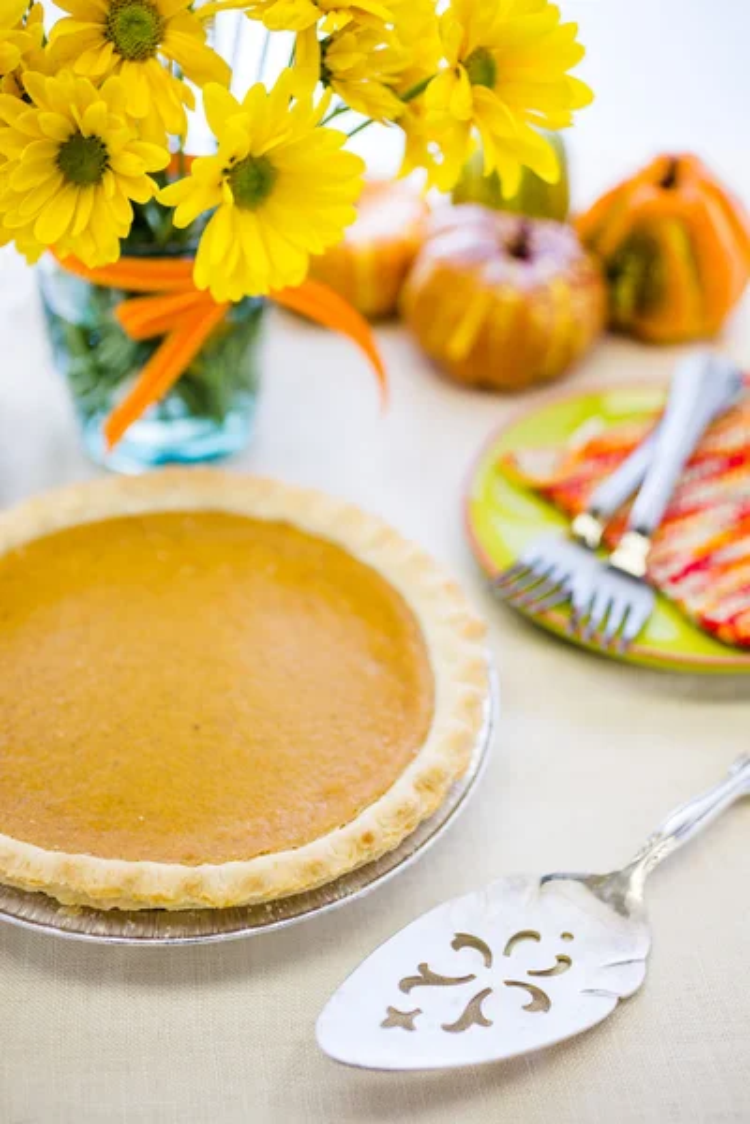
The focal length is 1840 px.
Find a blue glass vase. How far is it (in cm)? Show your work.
Pixel: (120, 360)
Endpoints: (45, 319), (250, 429)
Span in pixels = sqrt((250 - 45)^2 + (429 - 319)^2) = 233 px
Physical span: about 9.9 cm
Distance from the camera = focal length * physical span / span in pixels = 1840 * 9.9 / 233 = 78.2 cm
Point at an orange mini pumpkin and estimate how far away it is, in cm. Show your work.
Pixel: (503, 298)
Endpoints: (409, 276), (602, 321)
Span in pixels = sqrt((602 - 409)^2 + (321 - 276)^2) = 198 px
Physical span: about 9.3 cm
Distance from the camera = focal length * physical span / span in pixels = 1840 * 9.3 / 198 = 86.4 cm
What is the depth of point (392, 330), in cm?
92.9
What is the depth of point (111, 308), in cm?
75.3
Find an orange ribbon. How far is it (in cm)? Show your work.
Pixel: (195, 325)
Endpoints: (120, 325), (364, 321)
Span in pixels = sqrt((364 - 120)^2 + (325 - 321)^2) = 244 px
Physical span: about 9.8 cm
Distance from the camera = focal length * physical span / span in pixels = 1840 * 9.8 / 244 = 73.9 cm
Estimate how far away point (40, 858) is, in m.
0.62
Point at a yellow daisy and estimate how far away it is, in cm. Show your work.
Pixel: (265, 192)
Endpoints: (235, 298), (293, 75)
Span in pixels = sqrt((293 - 235)^2 + (298 - 75)^2) = 230 px
Physical span: about 8.0 cm
Distance from the camera = focal length * physical span / span in pixels = 1840 * 8.0 / 230 = 64.0 cm
